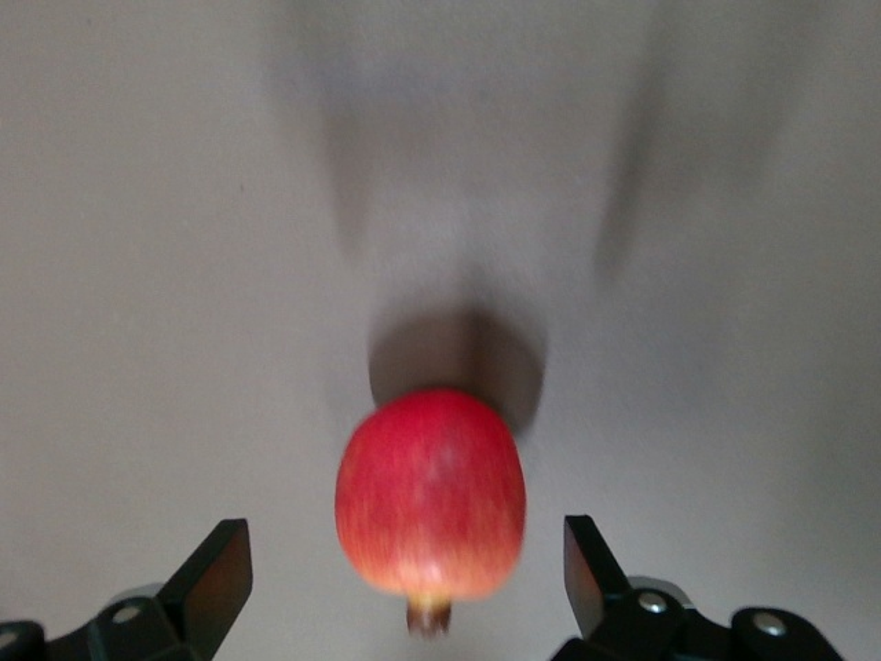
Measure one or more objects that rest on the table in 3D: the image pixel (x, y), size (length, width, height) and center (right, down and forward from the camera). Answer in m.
1. red pomegranate: [431, 490]; [0.068, 0.058, 0.076]; [0.001, 0.054, 0.199] m

